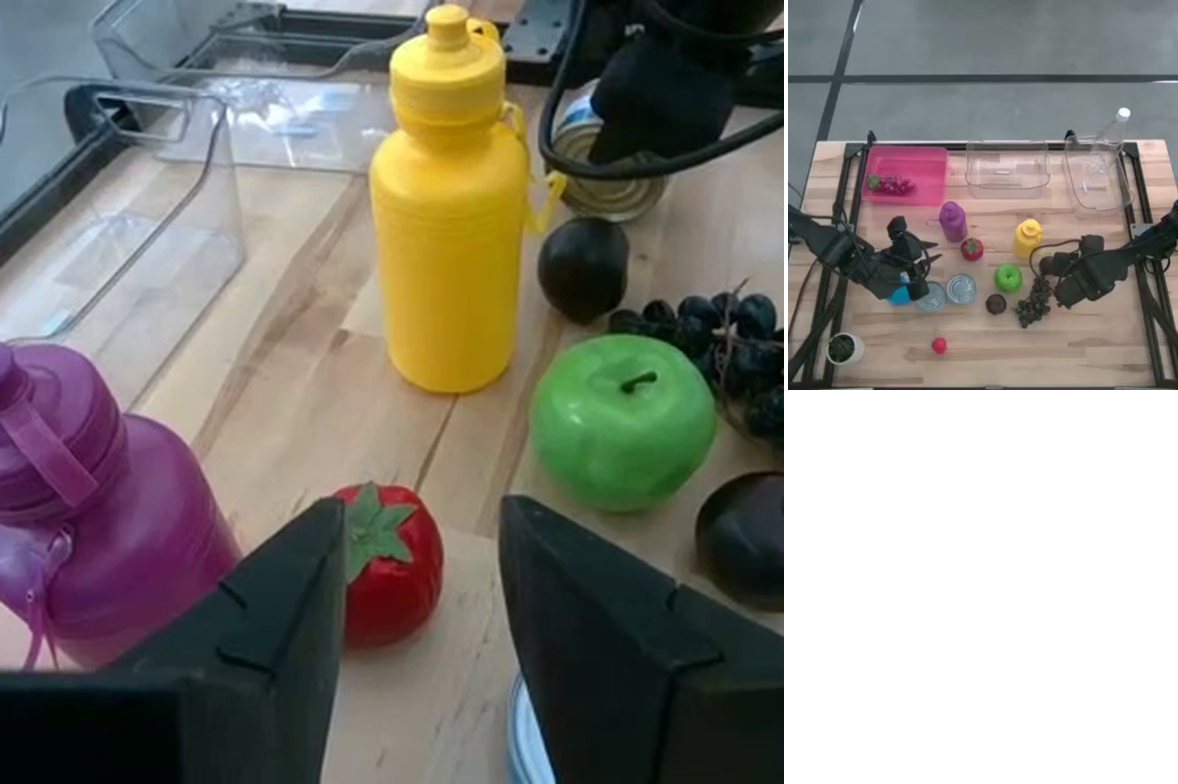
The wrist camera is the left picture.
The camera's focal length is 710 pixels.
[request] From the tips of the fingers, how far forward along the approach axis is the tomato at (384, 565)?
[reply] 139 mm along the approach axis.
[request] What translation, sideways and vertical only, points the jaws at the tomato at (384, 565)?
[reply] Approximately 2 mm left and 99 mm down.
